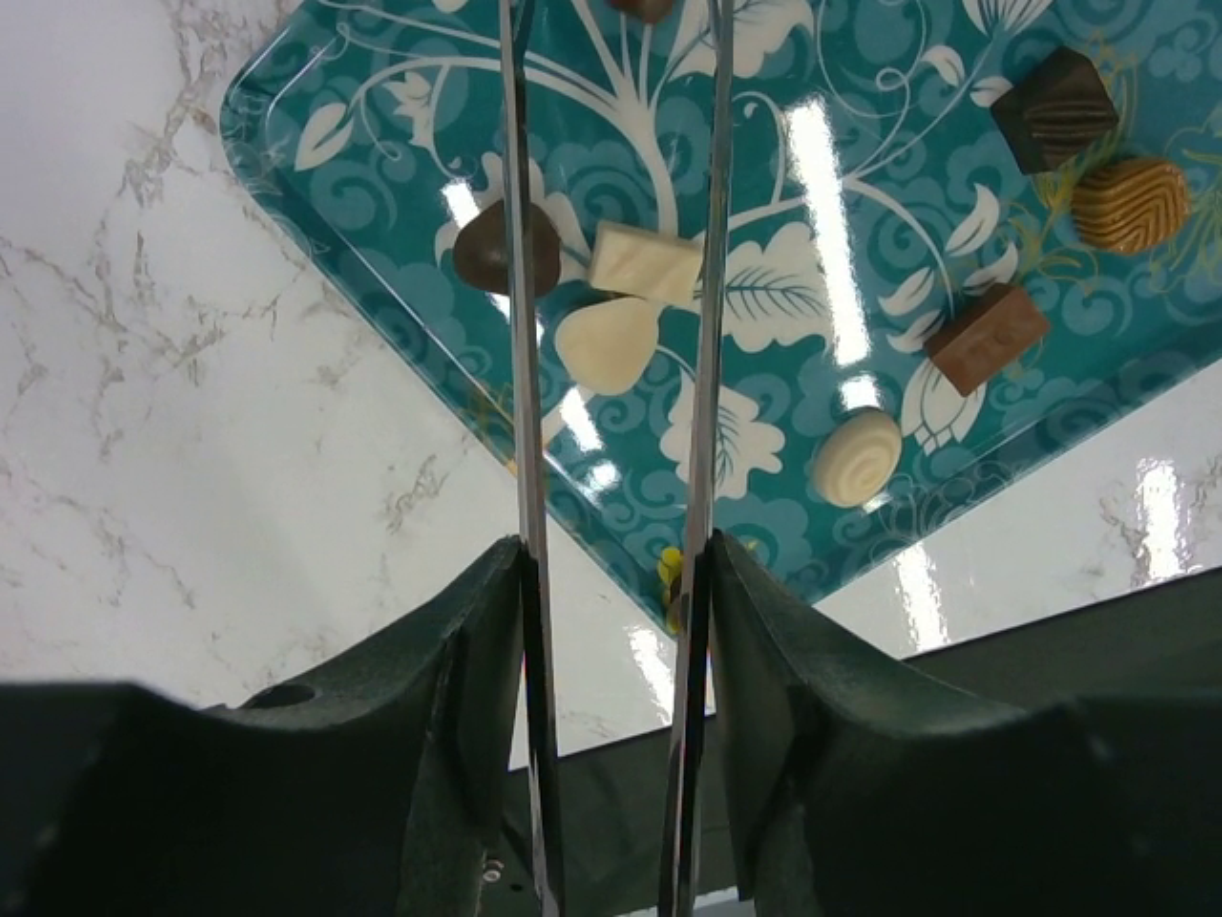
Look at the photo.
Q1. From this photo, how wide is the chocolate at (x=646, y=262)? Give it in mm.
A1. 21 mm

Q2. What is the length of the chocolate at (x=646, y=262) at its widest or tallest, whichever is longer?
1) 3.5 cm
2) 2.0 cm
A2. 1

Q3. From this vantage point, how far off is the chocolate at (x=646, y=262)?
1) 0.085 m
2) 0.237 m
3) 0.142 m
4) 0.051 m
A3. 2

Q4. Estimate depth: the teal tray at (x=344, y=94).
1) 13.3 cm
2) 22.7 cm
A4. 2

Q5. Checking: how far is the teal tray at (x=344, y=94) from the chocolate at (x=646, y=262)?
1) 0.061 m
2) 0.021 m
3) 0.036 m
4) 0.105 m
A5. 4

